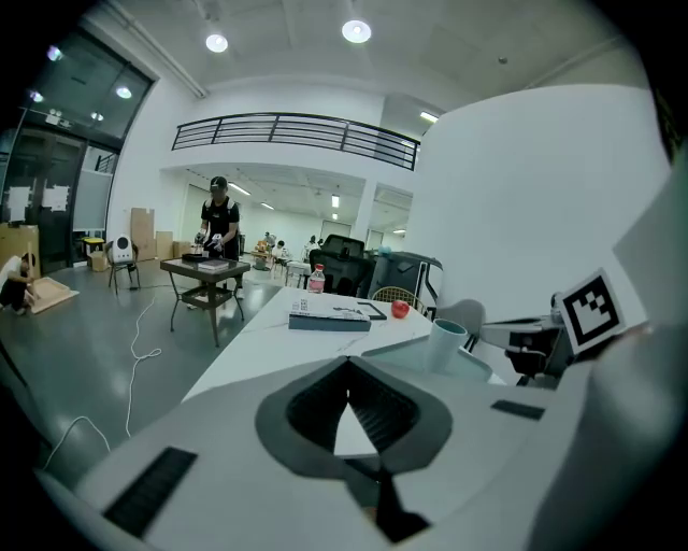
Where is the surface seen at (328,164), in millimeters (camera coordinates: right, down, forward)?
(-308, -2104, 2649)

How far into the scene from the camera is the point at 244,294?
2.551 meters

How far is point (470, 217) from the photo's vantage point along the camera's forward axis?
137.4 centimetres

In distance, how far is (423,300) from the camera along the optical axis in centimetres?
150.9

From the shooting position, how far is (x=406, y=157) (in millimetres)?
2781

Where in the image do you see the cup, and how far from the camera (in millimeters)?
(445, 342), 299 millimeters

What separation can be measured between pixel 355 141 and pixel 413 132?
130.3 cm

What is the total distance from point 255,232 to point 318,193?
2.447 meters

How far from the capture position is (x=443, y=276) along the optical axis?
1.699 m

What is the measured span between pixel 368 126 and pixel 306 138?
1.277 meters

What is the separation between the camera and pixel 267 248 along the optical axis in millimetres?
4707

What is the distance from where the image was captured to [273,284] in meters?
3.555

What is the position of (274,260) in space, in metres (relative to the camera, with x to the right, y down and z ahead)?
(-2.138, -0.496, 4.691)

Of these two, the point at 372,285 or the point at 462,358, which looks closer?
the point at 462,358

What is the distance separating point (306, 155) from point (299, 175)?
0.741 meters

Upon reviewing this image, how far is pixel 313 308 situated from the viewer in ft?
1.568

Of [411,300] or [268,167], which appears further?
[268,167]
